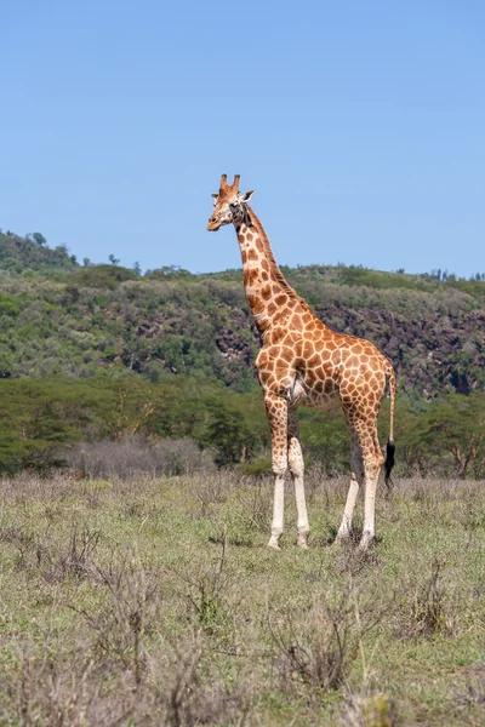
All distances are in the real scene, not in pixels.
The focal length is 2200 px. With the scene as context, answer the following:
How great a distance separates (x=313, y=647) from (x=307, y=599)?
10.2ft

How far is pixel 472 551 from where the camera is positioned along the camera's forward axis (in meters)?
17.5

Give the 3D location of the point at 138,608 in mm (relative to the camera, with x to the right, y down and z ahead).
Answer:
(-544, 1288, 11562)

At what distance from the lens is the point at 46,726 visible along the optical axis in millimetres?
8594

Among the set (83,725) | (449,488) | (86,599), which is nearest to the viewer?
(83,725)

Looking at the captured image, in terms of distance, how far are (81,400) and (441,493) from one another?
49.5 m

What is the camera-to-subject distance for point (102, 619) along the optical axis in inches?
454

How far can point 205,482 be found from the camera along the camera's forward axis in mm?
29047

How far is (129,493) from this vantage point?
85.6 ft

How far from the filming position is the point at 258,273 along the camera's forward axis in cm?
1998

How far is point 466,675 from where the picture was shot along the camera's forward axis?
11102mm

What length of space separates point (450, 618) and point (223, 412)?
67.4 metres

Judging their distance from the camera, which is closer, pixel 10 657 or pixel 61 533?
pixel 10 657

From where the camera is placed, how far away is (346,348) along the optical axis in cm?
1884

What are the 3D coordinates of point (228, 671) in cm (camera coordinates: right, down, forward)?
(-7, 151, 1077)

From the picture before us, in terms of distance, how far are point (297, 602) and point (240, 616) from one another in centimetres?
91

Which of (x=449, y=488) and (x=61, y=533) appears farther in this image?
(x=449, y=488)

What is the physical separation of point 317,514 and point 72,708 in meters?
15.1

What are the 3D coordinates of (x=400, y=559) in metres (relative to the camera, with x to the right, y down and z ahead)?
(1.23, 1.52, 17.08)

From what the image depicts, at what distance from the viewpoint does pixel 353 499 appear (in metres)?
19.1

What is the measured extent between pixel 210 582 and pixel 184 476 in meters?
19.7

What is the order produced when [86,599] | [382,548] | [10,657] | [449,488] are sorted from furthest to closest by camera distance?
[449,488] → [382,548] → [86,599] → [10,657]
